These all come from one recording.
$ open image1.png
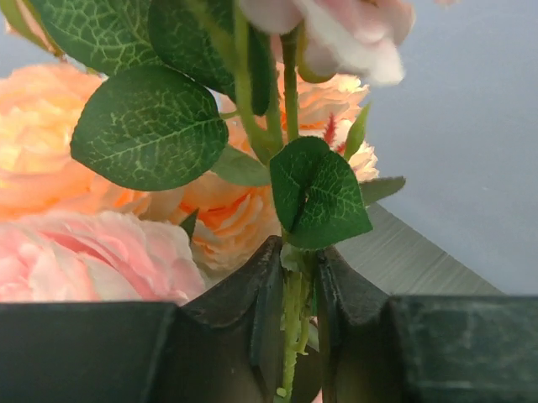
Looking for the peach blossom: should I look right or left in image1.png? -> left
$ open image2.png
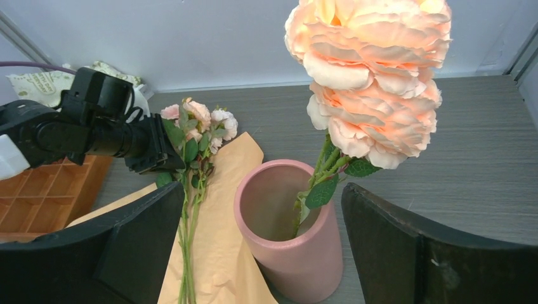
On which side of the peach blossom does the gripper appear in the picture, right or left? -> left
